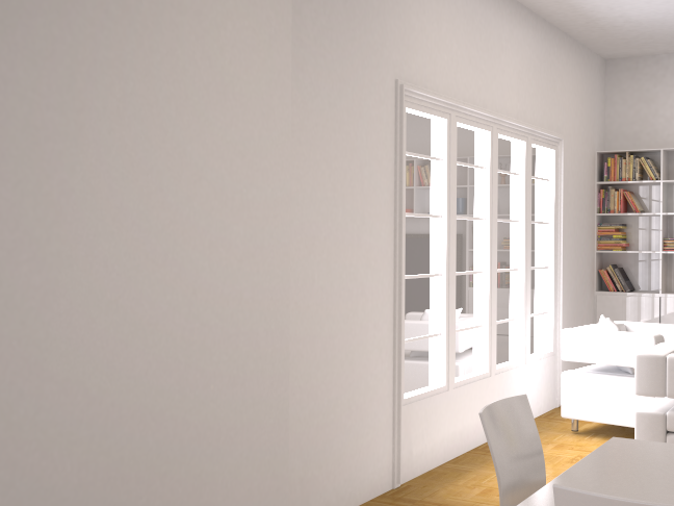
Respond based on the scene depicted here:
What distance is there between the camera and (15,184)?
300 centimetres

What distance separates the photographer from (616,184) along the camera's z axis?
31.9ft

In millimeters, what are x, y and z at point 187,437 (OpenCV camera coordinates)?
(-604, 748, 3756)

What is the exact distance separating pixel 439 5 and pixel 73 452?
162 inches

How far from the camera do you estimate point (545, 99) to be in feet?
26.7

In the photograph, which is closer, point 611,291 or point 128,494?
point 128,494

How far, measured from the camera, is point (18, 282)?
3.02 meters

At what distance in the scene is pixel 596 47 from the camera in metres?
9.26

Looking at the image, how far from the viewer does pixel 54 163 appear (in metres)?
3.14

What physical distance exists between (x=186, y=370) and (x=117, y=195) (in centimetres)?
79

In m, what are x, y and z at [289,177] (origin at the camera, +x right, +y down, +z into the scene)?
(-0.22, -0.36, 4.36)

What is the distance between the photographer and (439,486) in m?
5.76

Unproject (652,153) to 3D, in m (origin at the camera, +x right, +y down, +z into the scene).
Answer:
(3.29, -1.04, 9.55)

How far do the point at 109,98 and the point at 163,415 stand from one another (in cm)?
124

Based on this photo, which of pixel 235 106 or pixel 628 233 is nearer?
pixel 235 106

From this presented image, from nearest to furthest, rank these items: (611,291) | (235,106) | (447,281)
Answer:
1. (235,106)
2. (447,281)
3. (611,291)

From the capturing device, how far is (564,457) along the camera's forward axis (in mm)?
6543

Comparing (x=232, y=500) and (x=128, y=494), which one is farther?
(x=232, y=500)

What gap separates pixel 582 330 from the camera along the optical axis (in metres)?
7.24

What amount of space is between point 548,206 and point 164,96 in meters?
5.47

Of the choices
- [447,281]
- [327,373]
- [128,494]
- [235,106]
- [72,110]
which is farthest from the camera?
[447,281]

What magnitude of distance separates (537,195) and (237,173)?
4.68 m

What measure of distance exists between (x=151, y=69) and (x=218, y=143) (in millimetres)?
481
